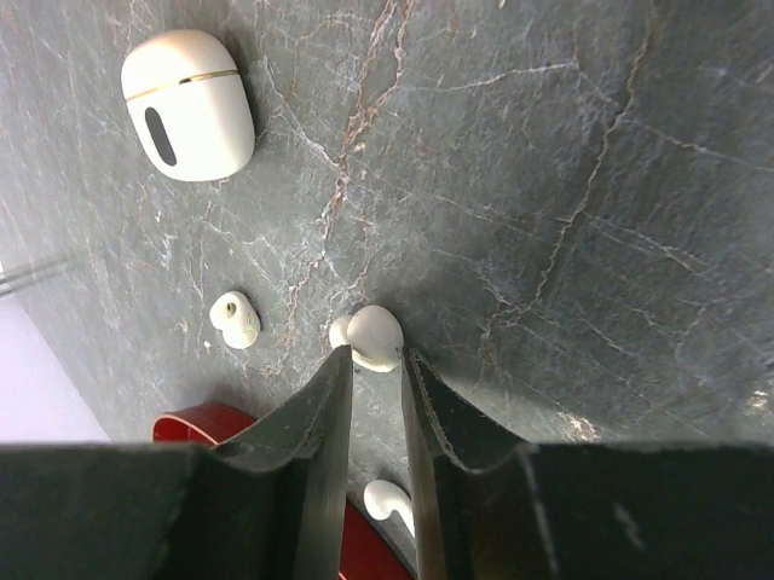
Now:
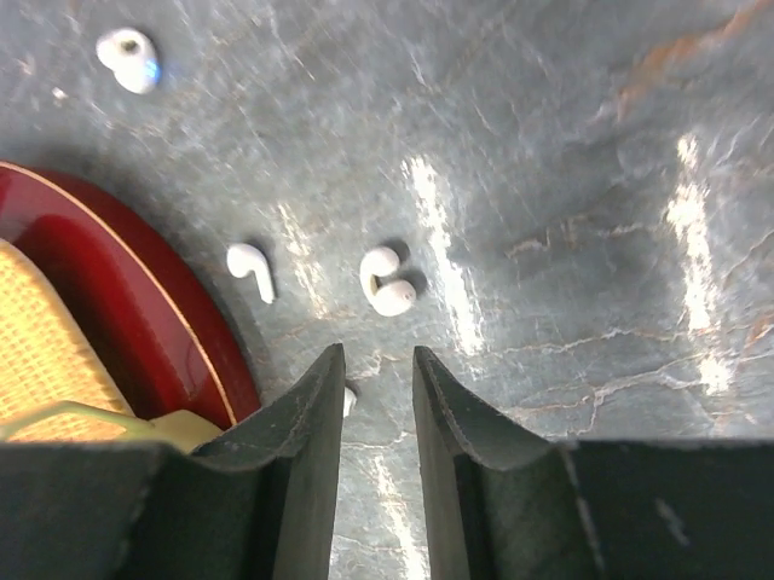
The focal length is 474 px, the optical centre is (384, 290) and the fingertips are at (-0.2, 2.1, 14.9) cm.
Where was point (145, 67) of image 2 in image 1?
[245, 323]
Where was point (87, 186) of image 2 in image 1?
[244, 418]
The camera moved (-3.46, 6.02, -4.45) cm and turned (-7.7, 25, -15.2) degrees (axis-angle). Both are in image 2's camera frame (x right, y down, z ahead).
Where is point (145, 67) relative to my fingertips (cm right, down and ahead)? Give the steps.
Match in image 1: (245, 323)
Lens distortion: small
With the camera's turn undone = (245, 323) rotated by (7.7, -25, 15.2) degrees = (-28, 178)
Shift in x = -28 − 145 = -173 px
Pixels from centre = -28 − 384 = -412 px
Depth = (focal length × move right − pixels from centre × move ahead) / shift = (474 × (-3.46) − (-412) × (-4.45)) / (-173) = (-1640.04 − 1833.4) / (-173) = -3473.44 / (-173) = 20.1 cm
Right of the camera ≈ -10.3 cm
Down from the camera ≈ -9.6 cm
Offset = (right, down, depth) − fingertips = (-10.3, -9.6, 20.1) − (-0.2, 2.1, 14.9) = (-10.1, -11.7, 5.2) cm
Is that point where the fingertips would close? no
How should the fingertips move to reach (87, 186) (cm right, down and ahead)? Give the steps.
Match in image 1: (244, 418)
Lens distortion: small
With the camera's turn undone = (244, 418) rotated by (7.7, -25, 15.2) degrees = (-56, 294)
Shift in x = -56 − 87 = -143 px
Pixels from centre = -56 − 384 = -440 px
Depth = (focal length × move right − pixels from centre × move ahead) / shift = (474 × (-3.46) − (-440) × (-4.45)) / (-143) = (-1640.04 − 1958) / (-143) = -3598.04 / (-143) = 25.2 cm
Right of the camera ≈ -16.0 cm
Down from the camera ≈ -5.6 cm
Offset = (right, down, depth) − fingertips = (-16.0, -5.6, 25.2) − (-0.2, 2.1, 14.9) = (-15.8, -7.7, 10.3) cm
Is that point where the fingertips would close? no
